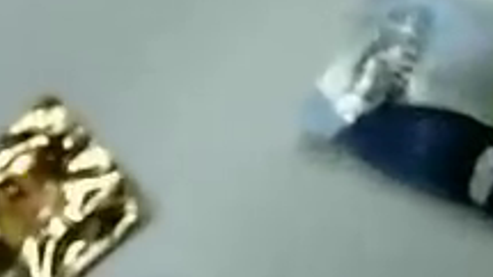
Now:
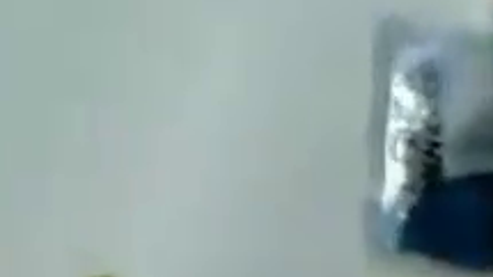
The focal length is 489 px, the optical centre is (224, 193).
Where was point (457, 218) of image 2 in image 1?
[407, 140]
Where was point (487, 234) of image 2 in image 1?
[435, 164]
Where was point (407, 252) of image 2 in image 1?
[342, 150]
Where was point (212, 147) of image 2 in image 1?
[191, 20]
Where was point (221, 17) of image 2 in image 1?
out of view
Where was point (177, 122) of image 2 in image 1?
out of view
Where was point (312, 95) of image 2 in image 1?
[302, 2]
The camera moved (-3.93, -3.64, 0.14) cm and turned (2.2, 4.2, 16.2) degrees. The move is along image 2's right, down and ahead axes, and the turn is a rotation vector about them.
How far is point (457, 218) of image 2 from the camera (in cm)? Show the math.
In image 1: (407, 140)
Lens distortion: too large to triangulate
Depth ≈ 15.9 cm
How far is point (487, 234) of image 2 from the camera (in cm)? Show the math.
In image 1: (435, 164)
Lens distortion: too large to triangulate
Depth ≈ 15.4 cm
